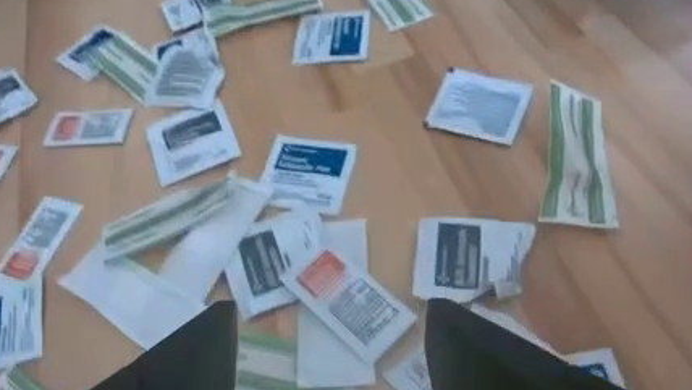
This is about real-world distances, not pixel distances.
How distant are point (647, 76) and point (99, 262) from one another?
32.4 centimetres

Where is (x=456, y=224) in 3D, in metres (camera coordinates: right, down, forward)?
(0.054, 0.015, 0.268)

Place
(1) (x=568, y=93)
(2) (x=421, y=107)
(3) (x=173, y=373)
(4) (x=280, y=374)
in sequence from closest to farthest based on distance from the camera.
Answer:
(3) (x=173, y=373)
(4) (x=280, y=374)
(1) (x=568, y=93)
(2) (x=421, y=107)

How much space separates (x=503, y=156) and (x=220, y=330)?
239 mm

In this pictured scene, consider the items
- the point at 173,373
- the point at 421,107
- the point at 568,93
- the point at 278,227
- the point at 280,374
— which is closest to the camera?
the point at 173,373

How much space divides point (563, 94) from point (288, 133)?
0.153 meters

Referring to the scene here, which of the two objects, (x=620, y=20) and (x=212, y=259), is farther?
(x=620, y=20)

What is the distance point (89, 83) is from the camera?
0.372 metres

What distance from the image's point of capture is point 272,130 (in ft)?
1.060

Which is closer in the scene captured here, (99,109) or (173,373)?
(173,373)

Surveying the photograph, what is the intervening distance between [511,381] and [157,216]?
256 mm

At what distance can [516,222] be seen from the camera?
0.880 feet

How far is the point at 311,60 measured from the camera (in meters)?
0.356

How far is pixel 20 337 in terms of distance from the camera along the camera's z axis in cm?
25.6

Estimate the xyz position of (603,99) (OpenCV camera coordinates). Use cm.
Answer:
(14.1, -5.2, 30.9)

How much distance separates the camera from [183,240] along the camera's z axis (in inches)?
11.04

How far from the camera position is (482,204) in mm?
276

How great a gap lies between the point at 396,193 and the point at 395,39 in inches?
4.91

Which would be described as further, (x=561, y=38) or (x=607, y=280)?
(x=561, y=38)

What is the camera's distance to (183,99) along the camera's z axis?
345 millimetres

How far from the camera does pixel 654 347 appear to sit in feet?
0.745

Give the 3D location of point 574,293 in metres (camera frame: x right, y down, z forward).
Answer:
(0.101, 0.045, 0.244)

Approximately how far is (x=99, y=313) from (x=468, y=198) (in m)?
0.202
